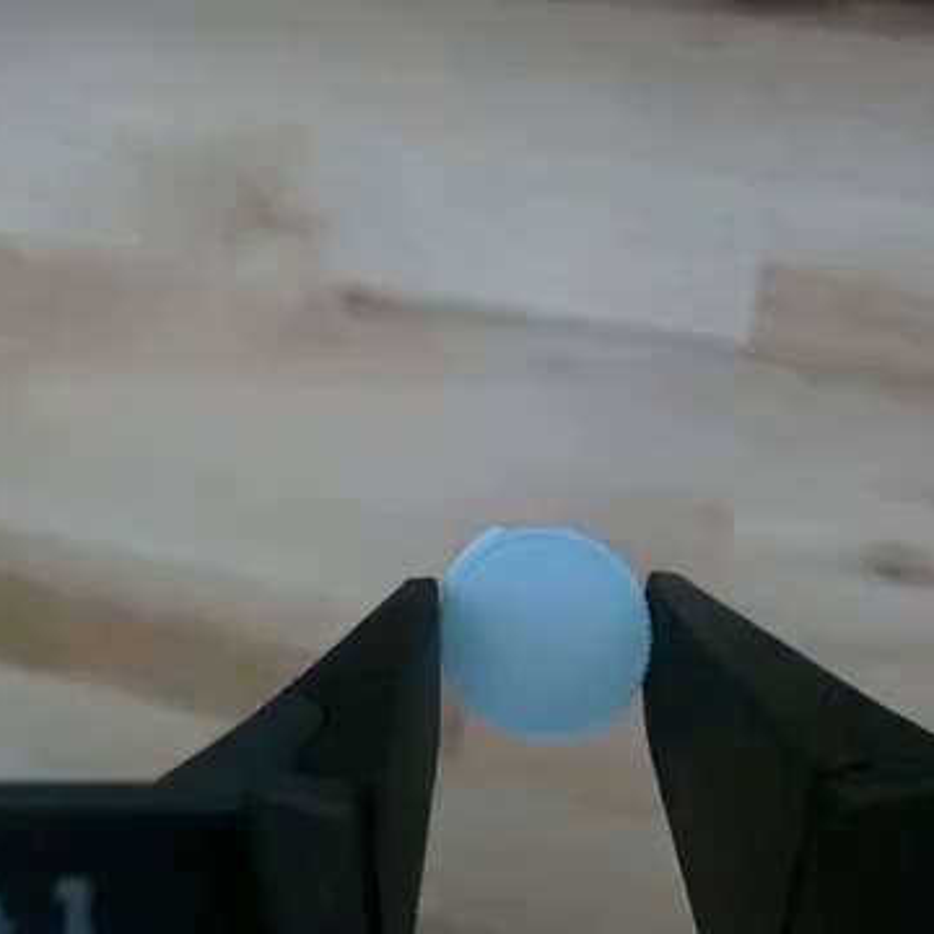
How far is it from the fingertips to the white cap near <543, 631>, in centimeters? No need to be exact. 1 centimeter
